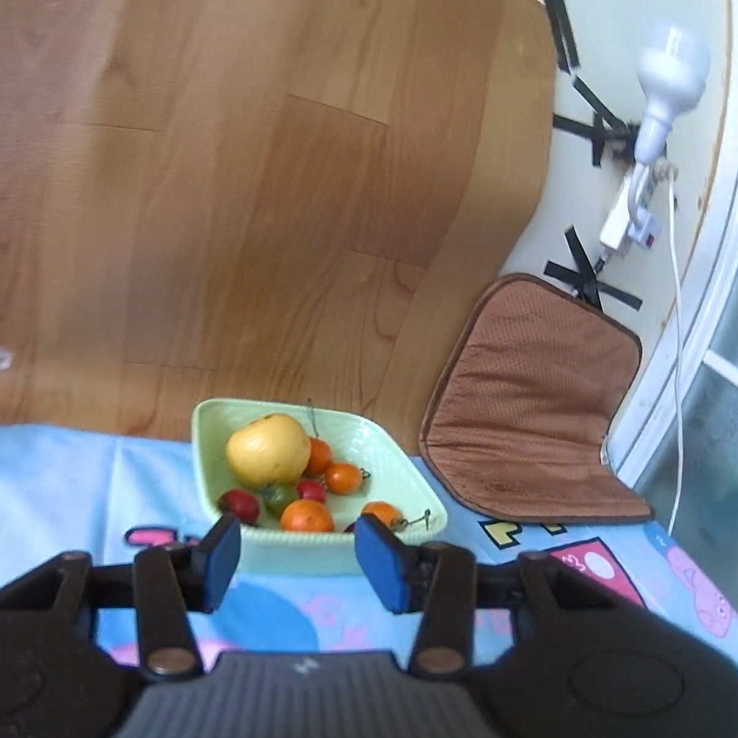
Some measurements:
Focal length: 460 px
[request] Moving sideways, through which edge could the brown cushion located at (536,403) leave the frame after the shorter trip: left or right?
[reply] Right.
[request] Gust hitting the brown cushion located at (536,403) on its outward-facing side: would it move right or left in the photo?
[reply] Left.
